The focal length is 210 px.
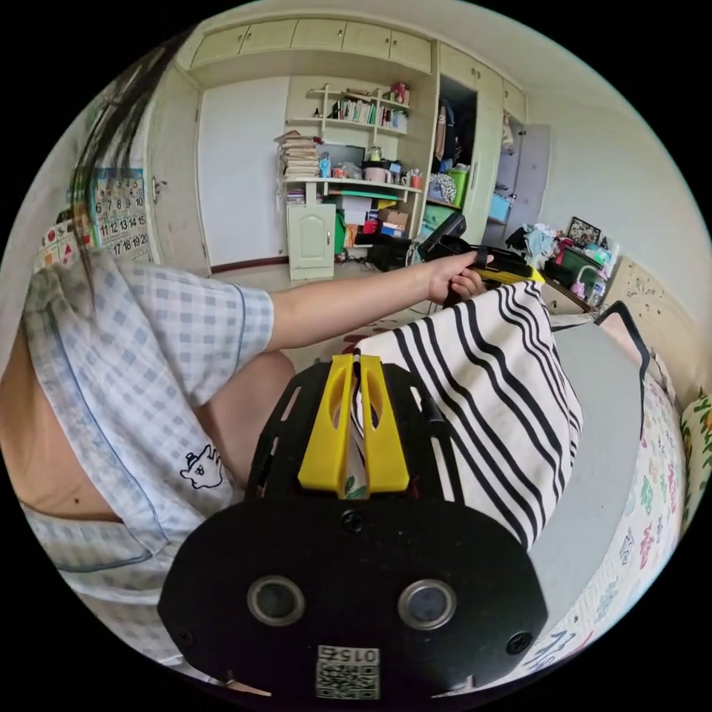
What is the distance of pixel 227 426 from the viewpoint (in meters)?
0.239

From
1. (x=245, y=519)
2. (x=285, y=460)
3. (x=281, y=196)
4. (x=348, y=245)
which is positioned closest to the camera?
(x=245, y=519)

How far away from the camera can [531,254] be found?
1.291 metres

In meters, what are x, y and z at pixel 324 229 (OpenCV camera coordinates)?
(-0.275, -1.099, 1.543)

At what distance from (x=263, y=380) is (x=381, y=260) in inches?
79.85

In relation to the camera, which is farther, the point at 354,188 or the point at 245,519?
the point at 354,188

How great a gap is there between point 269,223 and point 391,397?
7.961ft

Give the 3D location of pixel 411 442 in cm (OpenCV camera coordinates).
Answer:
(1.9, 2.9, 7.1)

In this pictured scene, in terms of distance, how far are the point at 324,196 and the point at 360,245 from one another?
0.646 metres

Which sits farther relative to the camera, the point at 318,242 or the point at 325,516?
the point at 318,242

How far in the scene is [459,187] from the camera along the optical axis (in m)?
1.470

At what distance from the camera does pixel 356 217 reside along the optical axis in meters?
1.750

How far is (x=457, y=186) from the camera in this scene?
147.1 centimetres

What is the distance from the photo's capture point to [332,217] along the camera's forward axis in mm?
1493

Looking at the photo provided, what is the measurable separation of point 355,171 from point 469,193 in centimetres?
110.3

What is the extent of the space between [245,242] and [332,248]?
104.3 centimetres

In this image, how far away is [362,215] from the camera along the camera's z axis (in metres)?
1.751

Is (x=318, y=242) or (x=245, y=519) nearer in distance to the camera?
(x=245, y=519)

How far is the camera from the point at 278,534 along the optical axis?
0.040m

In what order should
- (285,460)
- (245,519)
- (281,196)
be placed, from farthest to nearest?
1. (281,196)
2. (285,460)
3. (245,519)

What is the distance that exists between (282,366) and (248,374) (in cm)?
5.7

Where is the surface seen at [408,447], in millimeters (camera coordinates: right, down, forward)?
(18, 31, 69)

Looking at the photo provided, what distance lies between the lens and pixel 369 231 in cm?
189.6
